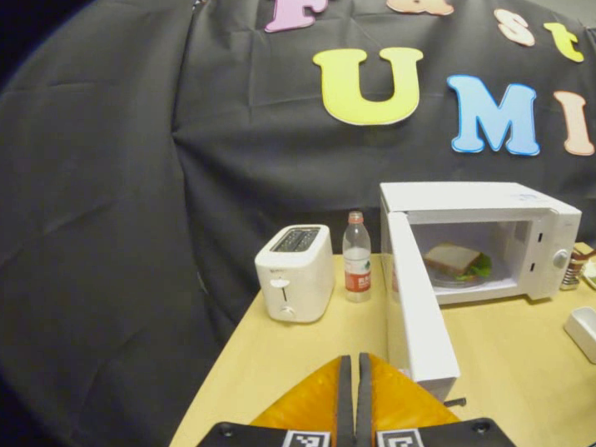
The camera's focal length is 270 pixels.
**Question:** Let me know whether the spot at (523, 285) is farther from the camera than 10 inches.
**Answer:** yes

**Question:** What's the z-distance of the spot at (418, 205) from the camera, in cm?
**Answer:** 47.3 centimetres

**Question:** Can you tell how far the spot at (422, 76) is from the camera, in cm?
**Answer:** 65.9 centimetres

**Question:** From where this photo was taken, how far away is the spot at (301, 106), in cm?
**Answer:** 75.5 centimetres

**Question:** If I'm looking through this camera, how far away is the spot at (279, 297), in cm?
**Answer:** 54.0 centimetres

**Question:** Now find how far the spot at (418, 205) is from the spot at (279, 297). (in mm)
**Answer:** 355 millimetres

